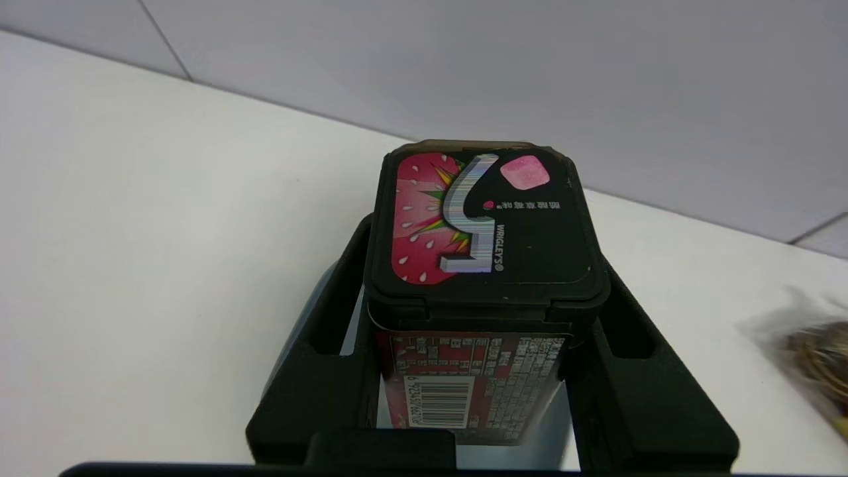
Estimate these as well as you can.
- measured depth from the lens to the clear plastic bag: 8 in.
